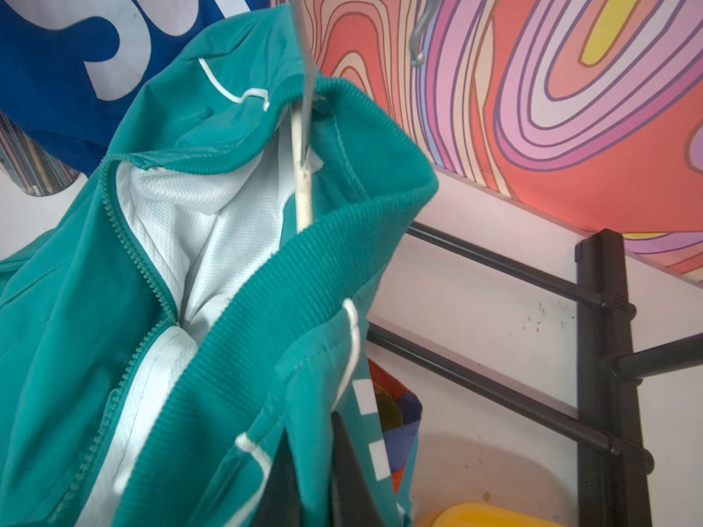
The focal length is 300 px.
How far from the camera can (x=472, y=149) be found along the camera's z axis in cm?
52.6

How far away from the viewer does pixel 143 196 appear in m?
0.139

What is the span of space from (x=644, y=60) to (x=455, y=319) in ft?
1.121

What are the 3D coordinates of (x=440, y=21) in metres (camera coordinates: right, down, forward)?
(0.120, -0.313, 0.430)

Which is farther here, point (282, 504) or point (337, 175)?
point (337, 175)

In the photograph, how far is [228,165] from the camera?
13.7 cm

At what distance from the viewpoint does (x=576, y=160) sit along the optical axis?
47.3 centimetres

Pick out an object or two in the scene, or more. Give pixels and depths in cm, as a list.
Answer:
- teal jacket [88, 319]: 13.0 cm

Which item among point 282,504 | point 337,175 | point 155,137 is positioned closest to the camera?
point 282,504

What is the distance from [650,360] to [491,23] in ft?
1.320

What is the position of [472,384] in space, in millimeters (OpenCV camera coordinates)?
(125, 119, 332)

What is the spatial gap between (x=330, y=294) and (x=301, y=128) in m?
0.064

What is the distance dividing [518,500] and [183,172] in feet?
1.295

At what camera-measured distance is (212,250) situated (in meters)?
0.153

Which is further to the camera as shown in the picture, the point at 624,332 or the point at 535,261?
the point at 535,261

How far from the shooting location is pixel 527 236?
48.8 centimetres

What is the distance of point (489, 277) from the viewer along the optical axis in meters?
0.437

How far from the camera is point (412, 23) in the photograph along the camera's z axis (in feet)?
1.455
